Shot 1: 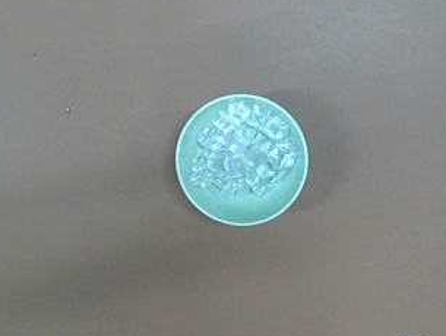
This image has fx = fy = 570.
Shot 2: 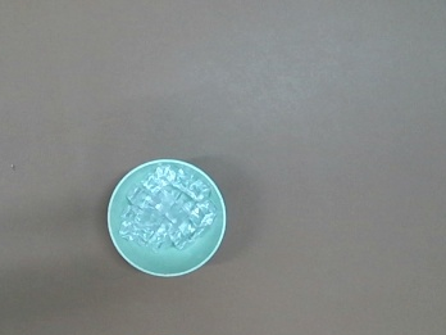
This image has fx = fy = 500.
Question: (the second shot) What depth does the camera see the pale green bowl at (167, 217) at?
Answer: 57.7 centimetres

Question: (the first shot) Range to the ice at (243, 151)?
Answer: 59.1 centimetres

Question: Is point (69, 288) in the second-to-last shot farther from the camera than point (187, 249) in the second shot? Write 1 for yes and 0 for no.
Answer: 1

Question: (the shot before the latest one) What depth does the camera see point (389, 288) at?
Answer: 63.2 centimetres

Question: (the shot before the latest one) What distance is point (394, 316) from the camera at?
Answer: 63.7 centimetres

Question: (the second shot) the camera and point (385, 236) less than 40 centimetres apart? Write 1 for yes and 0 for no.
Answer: 0

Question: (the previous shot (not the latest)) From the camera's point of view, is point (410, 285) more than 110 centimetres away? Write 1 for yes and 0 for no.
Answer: 0

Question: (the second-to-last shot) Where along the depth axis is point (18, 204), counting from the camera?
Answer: 66.2 centimetres

